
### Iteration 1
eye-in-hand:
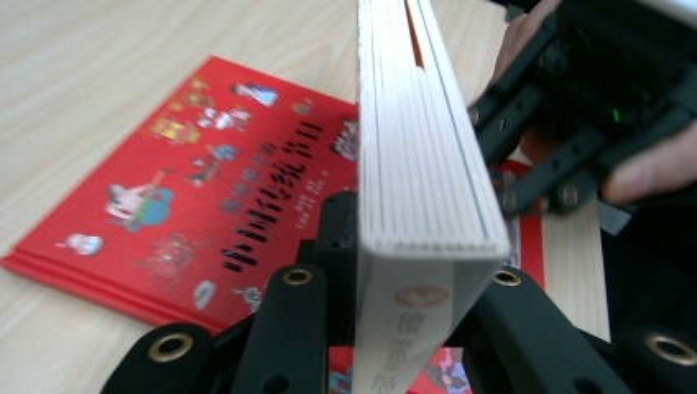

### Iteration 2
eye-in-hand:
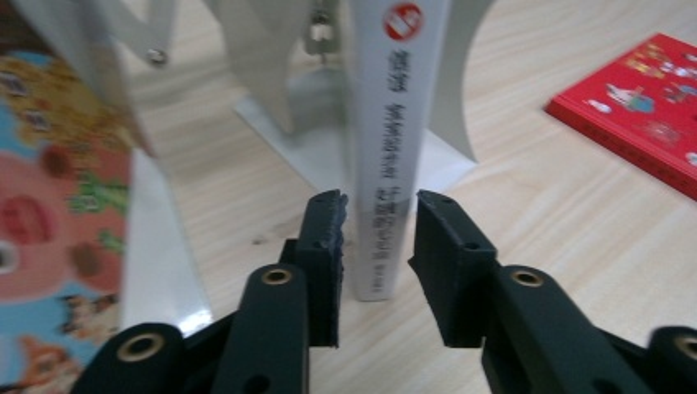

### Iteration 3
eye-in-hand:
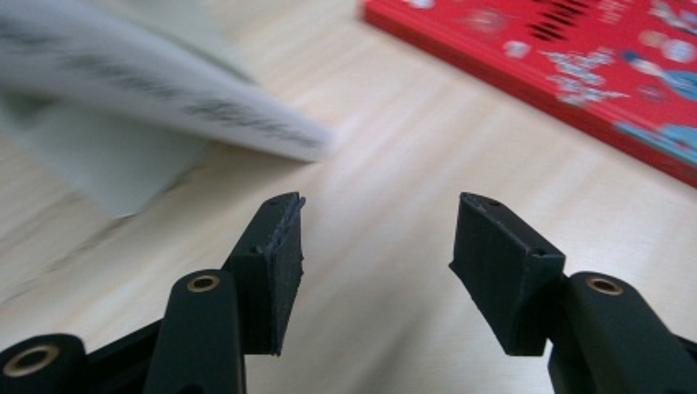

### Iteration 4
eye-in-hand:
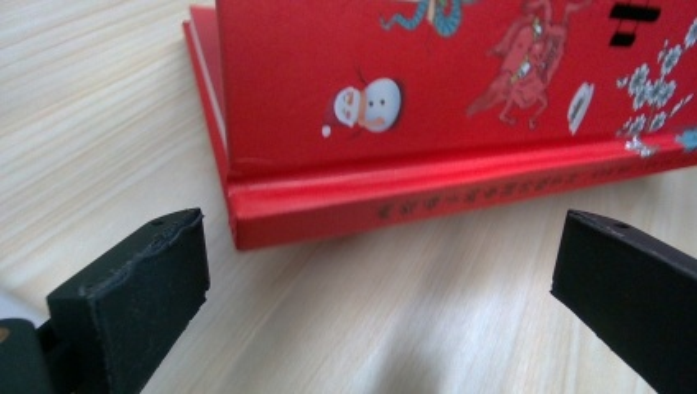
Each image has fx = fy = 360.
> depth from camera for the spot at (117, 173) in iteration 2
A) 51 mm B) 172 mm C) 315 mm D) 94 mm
B
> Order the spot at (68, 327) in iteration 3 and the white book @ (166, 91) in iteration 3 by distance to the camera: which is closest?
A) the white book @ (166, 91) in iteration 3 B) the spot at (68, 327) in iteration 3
A
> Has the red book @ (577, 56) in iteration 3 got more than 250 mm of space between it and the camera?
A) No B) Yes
A
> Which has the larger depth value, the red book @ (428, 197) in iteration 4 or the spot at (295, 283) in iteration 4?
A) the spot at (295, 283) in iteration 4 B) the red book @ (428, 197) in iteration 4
A
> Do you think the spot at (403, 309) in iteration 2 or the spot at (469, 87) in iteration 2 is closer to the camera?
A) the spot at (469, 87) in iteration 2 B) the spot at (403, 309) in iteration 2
B
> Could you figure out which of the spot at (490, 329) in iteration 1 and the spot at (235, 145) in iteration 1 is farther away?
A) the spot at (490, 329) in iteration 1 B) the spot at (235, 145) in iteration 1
B
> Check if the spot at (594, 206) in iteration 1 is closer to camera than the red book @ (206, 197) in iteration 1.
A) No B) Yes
A
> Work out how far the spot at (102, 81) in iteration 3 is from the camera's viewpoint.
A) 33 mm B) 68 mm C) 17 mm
B
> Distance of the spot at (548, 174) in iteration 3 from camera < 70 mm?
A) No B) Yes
A
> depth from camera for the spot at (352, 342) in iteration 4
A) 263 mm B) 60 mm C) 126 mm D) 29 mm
C
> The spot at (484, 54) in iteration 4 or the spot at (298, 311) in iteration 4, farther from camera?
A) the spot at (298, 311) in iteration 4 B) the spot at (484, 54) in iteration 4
A
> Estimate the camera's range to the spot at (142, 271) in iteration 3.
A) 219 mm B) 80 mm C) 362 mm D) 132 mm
D
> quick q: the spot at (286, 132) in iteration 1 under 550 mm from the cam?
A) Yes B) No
A
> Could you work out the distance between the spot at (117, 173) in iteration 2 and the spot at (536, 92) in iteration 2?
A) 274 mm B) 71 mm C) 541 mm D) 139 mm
A
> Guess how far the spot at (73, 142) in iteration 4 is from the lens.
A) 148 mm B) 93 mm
A
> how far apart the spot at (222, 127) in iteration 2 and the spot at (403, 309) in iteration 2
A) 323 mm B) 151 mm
B
